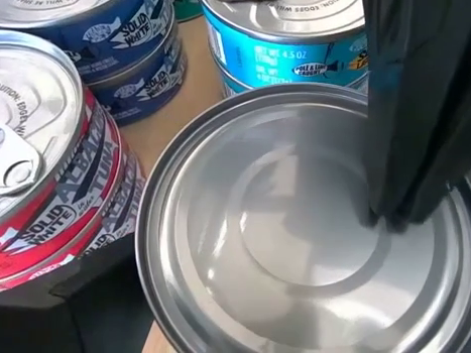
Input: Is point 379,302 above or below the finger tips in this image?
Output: Below
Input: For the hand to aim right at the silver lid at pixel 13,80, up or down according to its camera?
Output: Up
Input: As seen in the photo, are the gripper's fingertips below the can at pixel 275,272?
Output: No
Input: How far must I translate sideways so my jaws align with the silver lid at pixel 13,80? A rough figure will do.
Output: Left: 10 cm
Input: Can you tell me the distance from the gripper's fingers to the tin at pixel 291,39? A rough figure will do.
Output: 7 cm
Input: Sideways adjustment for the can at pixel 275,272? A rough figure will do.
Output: Left: 1 cm
